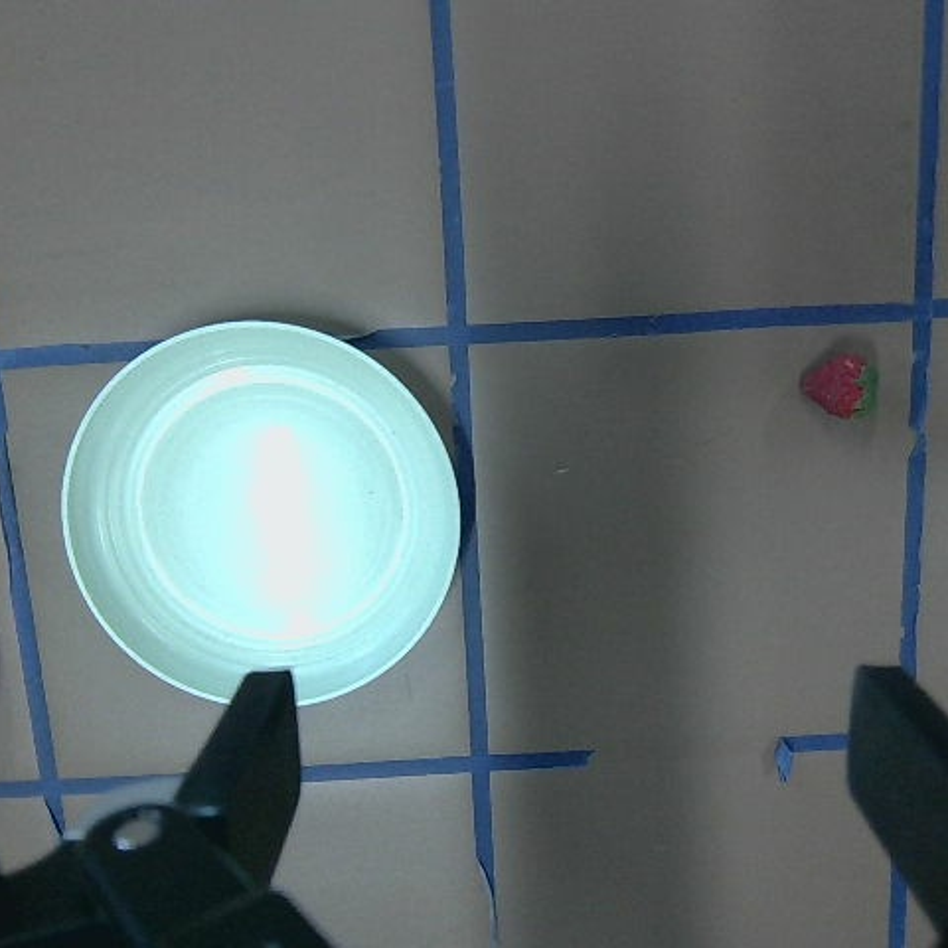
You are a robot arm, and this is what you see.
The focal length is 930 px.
Question: Sideways distance, fingertips to the plate at (x=259, y=502)?
Answer: left by 146 millimetres

Question: To center the strawberry at (x=838, y=386) on the gripper's axis, what sideways and vertical motion is required?
Answer: right by 145 millimetres, up by 18 millimetres

Question: Determine the axial distance between the fingertips and the strawberry at (x=838, y=386).
Answer: 307 millimetres

Question: Tool tip moves 770 millimetres along its heading. Still short of the plate at (x=259, y=502) afterwards? Write 1 for yes and 0 for no.
Answer: 0

